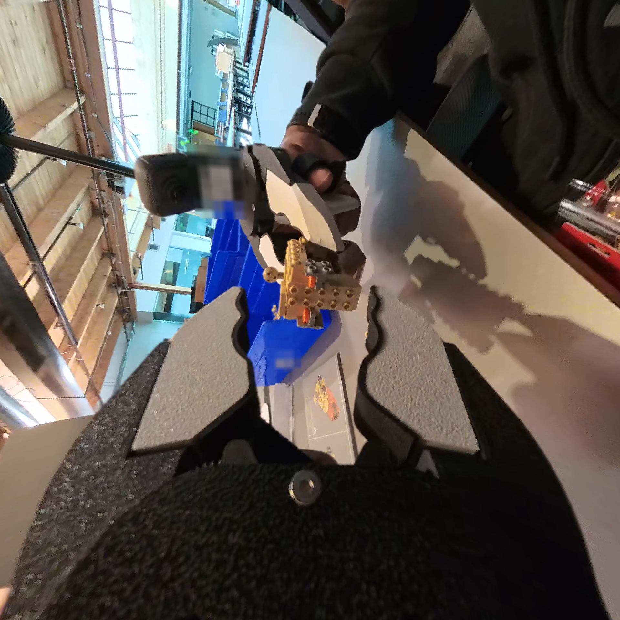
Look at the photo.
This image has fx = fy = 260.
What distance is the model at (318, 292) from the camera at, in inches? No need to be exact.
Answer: 6 inches or so.
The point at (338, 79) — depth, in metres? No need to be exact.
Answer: Close to 0.24 metres.
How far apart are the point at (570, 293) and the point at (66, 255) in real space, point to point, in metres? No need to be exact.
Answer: About 6.86 metres, straight-line.
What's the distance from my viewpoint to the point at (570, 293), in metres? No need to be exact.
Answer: Estimated at 0.14 metres.
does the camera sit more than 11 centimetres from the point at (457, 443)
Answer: no
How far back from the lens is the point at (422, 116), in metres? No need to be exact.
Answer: Around 0.30 metres.
